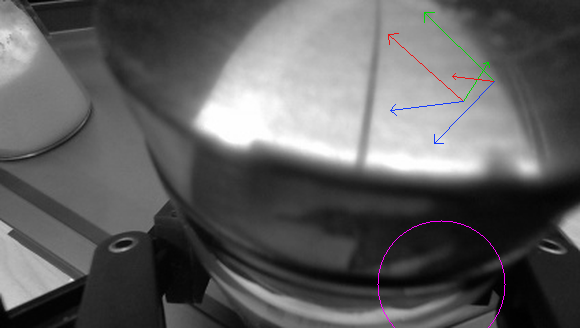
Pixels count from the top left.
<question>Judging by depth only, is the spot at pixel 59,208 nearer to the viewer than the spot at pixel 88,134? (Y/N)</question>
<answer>Y</answer>
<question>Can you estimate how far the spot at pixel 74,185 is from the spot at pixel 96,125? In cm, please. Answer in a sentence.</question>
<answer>The actual distance between the spot at pixel 96,125 and the spot at pixel 74,185 is close to 4.8 cm.</answer>
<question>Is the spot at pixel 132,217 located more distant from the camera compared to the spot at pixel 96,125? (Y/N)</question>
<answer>N</answer>
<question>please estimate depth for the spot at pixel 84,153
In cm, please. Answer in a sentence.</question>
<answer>Looking through the camera, the spot at pixel 84,153 is about 18.8 cm away.</answer>
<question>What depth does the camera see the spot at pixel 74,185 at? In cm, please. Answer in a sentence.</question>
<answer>The spot at pixel 74,185 has a depth from the camera of 17.5 cm.</answer>
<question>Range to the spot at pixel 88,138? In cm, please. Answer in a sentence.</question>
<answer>The camera's distance to the spot at pixel 88,138 comes out to 19.5 cm.</answer>
